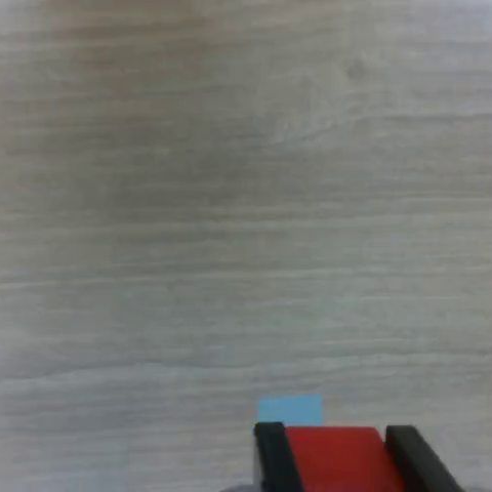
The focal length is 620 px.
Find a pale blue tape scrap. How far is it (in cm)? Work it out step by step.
Position in the image: (299, 410)
Edges: (258, 410), (321, 410)
Size in the image = 321 - 258 = 63 px
Actual size ~ 2.7 cm
Depth = focal length * actual size / size in the image = 620 * 2.7 / 63 = 26.6 cm
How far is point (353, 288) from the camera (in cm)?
25.4
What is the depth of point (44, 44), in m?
0.221
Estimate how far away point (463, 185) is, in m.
0.245
